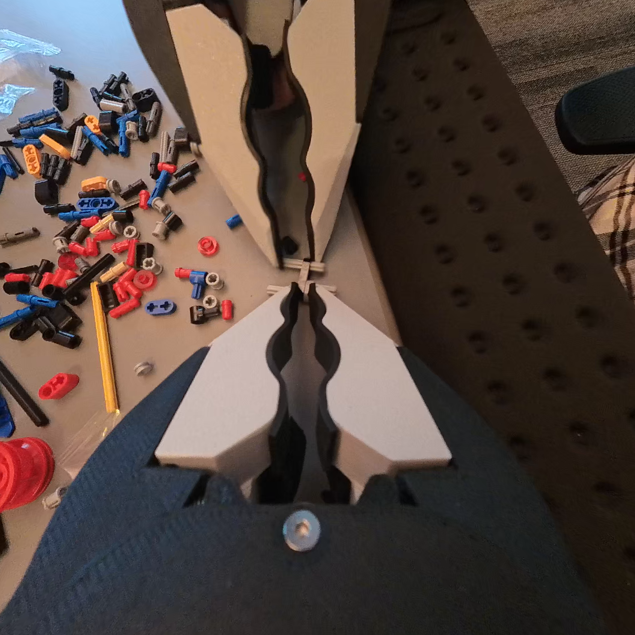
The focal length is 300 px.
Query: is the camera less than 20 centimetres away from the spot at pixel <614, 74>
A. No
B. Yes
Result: A.
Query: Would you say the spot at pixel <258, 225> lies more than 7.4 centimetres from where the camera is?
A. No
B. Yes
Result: B.
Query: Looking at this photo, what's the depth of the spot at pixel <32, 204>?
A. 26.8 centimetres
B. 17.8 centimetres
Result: B.
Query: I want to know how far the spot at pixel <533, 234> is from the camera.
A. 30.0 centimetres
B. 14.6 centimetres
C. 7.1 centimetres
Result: B.
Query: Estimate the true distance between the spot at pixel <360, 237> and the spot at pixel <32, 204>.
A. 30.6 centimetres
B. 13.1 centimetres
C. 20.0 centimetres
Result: C.
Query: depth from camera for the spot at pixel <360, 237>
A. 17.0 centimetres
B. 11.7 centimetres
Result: A.
